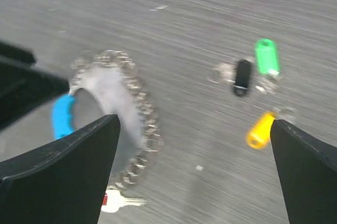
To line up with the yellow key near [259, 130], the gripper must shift right.
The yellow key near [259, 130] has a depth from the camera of thirty-one centimetres.
